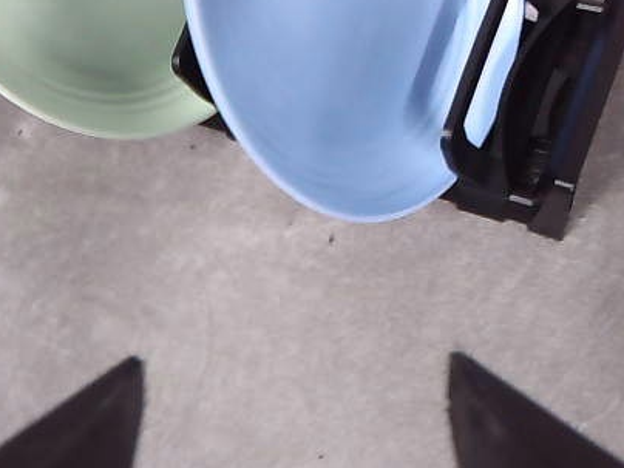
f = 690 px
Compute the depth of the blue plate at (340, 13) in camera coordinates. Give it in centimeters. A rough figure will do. Close to 29 centimeters.
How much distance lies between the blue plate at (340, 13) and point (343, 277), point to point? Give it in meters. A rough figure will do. Estimated: 0.13 meters.
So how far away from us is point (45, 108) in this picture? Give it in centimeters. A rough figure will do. I'd estimate 31 centimeters.
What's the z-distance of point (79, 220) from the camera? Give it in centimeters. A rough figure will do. It's roughly 40 centimeters from the lens.
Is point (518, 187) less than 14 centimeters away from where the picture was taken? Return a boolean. false
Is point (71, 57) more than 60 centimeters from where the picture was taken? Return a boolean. false
